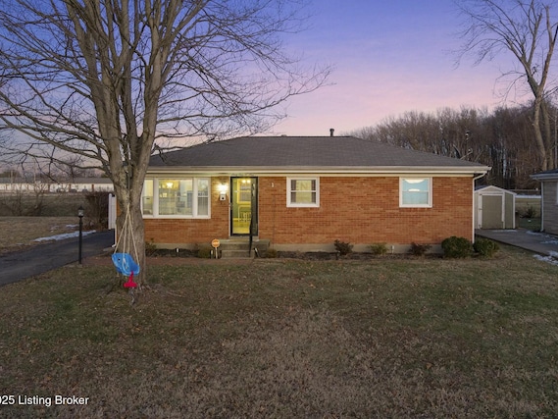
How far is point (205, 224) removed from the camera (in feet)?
41.1

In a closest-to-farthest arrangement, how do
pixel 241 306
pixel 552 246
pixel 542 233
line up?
pixel 241 306, pixel 552 246, pixel 542 233

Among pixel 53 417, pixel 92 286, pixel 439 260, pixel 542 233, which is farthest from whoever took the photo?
pixel 542 233

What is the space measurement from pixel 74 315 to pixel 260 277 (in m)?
3.70

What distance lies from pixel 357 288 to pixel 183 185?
708 cm

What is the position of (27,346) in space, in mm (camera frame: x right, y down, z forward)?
(-2933, 1607, 4815)

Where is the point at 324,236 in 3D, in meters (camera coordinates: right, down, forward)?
(1.38, 0.84, 12.21)

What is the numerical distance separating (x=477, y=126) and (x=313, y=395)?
5067cm

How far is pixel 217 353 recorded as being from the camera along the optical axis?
4.61m

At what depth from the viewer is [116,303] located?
6.46 metres

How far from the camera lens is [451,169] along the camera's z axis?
1171 centimetres

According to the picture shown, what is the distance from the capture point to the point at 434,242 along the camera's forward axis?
1207cm

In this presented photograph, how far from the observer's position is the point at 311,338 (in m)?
5.08

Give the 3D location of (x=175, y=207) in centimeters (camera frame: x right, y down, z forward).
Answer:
(-323, -6, 1266)

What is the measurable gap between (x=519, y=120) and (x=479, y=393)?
47.7 meters

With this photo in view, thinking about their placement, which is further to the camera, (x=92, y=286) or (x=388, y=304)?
(x=92, y=286)

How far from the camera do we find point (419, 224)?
12.1 metres

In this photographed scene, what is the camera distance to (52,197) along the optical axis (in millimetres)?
35961

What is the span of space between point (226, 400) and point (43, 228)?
1962cm

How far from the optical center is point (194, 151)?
1366cm

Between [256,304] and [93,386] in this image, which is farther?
[256,304]

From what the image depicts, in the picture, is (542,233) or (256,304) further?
(542,233)

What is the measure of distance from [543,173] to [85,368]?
61.0 feet
